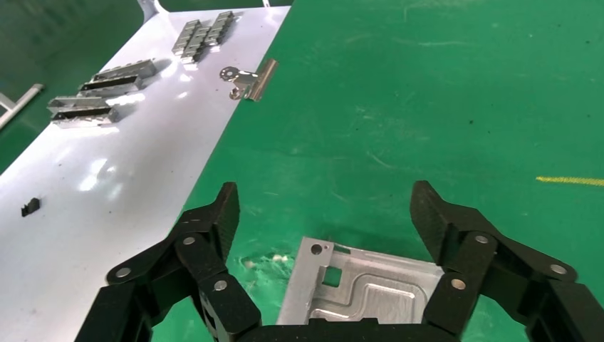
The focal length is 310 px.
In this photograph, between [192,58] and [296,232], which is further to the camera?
[192,58]

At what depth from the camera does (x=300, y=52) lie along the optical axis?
1.328 ft

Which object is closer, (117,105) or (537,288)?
(537,288)

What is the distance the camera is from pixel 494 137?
0.284 metres

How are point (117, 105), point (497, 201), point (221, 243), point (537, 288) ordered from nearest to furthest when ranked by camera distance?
point (537, 288)
point (221, 243)
point (497, 201)
point (117, 105)

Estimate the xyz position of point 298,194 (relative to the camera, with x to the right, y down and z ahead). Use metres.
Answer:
(-0.004, 0.018, 0.285)

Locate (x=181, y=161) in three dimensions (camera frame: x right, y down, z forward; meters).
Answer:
(-0.186, -0.021, 0.474)

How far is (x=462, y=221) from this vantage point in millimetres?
121

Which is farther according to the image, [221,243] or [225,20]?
[225,20]

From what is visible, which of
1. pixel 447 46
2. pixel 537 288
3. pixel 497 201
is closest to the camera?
pixel 537 288

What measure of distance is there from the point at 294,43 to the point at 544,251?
1.175ft

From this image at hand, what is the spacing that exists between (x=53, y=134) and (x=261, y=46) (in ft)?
1.390

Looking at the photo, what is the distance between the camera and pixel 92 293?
0.350 meters

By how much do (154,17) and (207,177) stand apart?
27.11 inches

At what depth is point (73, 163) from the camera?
1.662 feet

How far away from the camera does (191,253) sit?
0.346ft

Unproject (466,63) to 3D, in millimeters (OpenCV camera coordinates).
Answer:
(184, -125, 344)

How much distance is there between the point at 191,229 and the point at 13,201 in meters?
0.530

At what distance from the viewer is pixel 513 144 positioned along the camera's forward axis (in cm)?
27.7

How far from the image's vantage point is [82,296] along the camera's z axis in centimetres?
35.1

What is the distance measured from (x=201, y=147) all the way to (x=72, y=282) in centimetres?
23.9

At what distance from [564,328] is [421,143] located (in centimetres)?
22.8

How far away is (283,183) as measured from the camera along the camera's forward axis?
11.63 inches
